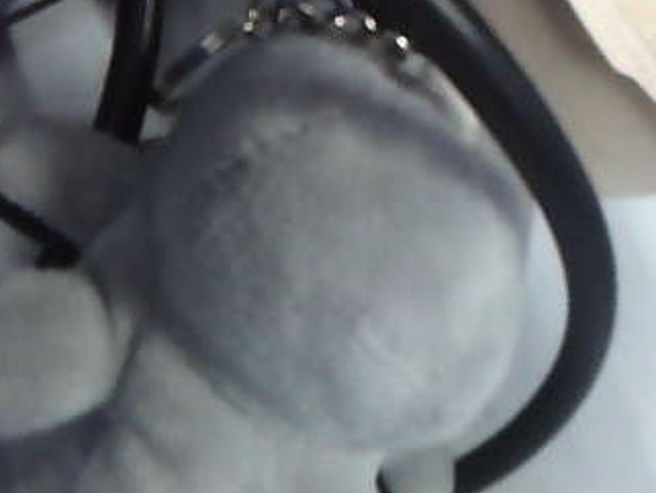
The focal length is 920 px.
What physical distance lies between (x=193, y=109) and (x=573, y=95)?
6.6 centimetres

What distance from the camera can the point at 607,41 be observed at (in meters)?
0.131

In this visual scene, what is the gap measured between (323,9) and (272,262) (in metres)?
0.041

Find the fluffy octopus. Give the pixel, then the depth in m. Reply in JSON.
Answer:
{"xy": [307, 293], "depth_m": 0.106}

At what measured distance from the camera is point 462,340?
0.111m

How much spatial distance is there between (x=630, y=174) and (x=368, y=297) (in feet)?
0.254

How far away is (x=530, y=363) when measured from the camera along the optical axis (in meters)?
0.221

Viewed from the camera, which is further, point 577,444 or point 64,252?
point 577,444

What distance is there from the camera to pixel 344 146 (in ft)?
0.352

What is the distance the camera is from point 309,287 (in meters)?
0.106

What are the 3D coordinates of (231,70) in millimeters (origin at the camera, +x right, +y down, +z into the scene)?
(-12, -22, 119)

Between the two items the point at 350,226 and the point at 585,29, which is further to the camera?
the point at 585,29

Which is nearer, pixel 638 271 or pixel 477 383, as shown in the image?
pixel 477 383

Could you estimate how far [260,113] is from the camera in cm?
11.0

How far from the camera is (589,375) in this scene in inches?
5.45

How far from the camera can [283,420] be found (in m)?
0.114

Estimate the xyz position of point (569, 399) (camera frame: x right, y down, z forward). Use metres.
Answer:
(0.037, 0.024, 0.143)

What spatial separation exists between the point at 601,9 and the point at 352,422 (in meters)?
0.068
